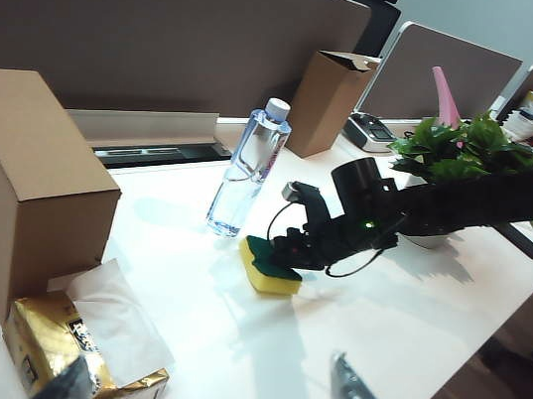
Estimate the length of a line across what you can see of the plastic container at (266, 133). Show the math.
True size ≈ 5.8 cm
Edge pixels: (231, 158), (266, 175)
Apparent size = sqrt((266 - 231)^2 + (175 - 158)^2) = 39 px
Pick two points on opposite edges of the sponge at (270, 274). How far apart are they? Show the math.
True size ≈ 10.5 cm
Edge pixels: (240, 242), (289, 294)
Apparent size = sqrt((289 - 240)^2 + (294 - 242)^2) = 71 px
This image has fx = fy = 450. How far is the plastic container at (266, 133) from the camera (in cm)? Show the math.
Distance from the camera = focal length * true size / apparent size = 450 * 5.8 / 39 = 66.9 cm
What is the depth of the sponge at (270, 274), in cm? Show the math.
Distance from the camera = focal length * true size / apparent size = 450 * 10.5 / 71 = 66.5 cm
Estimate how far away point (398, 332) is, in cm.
69.7
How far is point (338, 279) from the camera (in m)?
0.752
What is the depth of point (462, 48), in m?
1.625
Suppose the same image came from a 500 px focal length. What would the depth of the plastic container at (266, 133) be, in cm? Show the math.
Distance from the camera = focal length * true size / apparent size = 500 * 5.8 / 39 = 74.4 cm
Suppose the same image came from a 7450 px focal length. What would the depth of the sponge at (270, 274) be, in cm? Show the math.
Distance from the camera = focal length * true size / apparent size = 7450 * 10.5 / 71 = 1101.8 cm
